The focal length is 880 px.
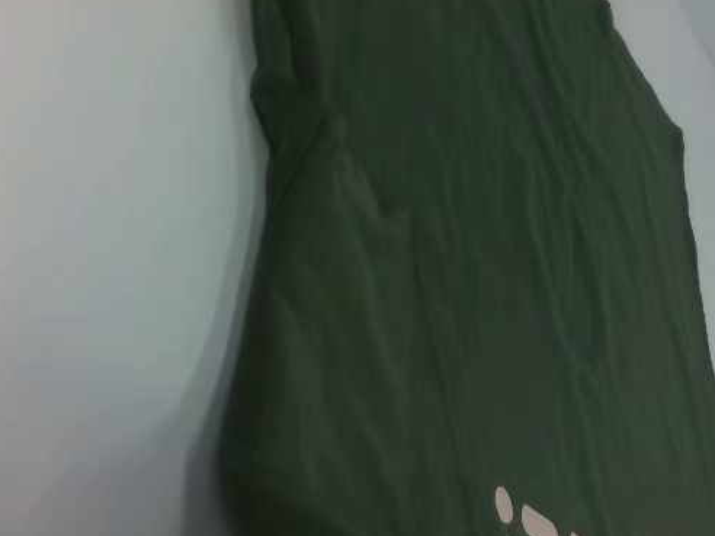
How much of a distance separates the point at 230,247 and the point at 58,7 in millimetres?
74

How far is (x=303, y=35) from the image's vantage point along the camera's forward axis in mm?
300

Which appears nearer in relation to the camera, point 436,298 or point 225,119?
point 225,119

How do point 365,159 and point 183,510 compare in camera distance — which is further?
point 365,159

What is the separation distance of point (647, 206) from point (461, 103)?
0.913ft

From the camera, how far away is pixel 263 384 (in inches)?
8.97

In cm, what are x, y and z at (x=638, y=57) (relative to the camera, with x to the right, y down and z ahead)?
(23.7, -17.8, 77.5)

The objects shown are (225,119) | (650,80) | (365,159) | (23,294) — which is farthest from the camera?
(650,80)

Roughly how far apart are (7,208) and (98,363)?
0.04 meters

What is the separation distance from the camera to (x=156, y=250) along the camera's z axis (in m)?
0.22

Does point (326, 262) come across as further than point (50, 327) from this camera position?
Yes

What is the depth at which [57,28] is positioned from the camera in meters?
0.21

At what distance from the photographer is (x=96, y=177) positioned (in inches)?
8.22

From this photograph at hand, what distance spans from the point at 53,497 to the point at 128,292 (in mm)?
52

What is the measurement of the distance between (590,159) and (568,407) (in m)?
0.21

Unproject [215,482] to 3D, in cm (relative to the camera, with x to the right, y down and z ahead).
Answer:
(-3.4, 5.2, 21.1)

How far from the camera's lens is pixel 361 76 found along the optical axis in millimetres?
334

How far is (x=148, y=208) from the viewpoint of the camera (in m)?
0.22

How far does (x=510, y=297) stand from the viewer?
0.39m

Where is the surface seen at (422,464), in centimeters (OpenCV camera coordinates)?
(2.1, 6.3, 28.5)

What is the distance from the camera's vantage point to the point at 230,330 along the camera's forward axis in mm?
233

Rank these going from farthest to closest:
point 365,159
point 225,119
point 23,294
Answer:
point 365,159 > point 225,119 > point 23,294

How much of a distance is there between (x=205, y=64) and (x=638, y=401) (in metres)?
0.34
